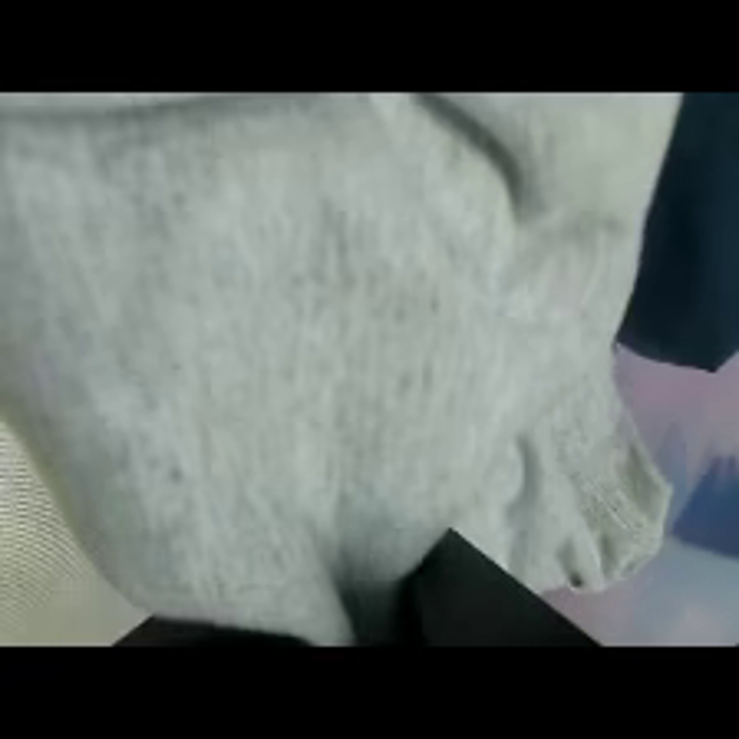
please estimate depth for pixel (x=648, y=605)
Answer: 46.8 centimeters
